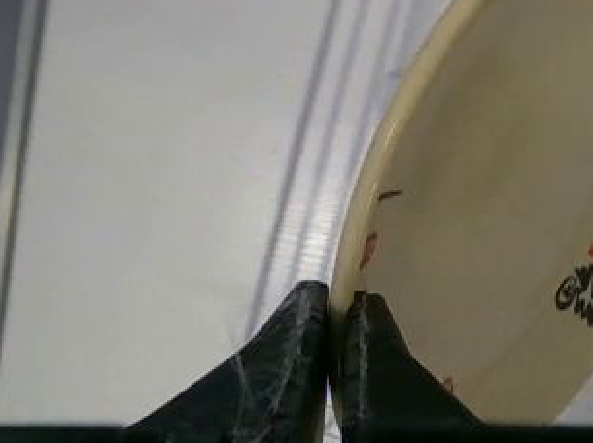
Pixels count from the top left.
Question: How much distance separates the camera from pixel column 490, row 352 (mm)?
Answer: 198

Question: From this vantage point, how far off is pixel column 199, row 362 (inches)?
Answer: 17.6

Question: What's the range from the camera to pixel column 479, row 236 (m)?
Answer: 0.186

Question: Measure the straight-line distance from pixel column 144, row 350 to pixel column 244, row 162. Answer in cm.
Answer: 12.7

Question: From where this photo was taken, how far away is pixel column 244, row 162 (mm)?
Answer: 443

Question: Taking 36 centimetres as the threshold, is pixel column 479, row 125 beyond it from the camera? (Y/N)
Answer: N

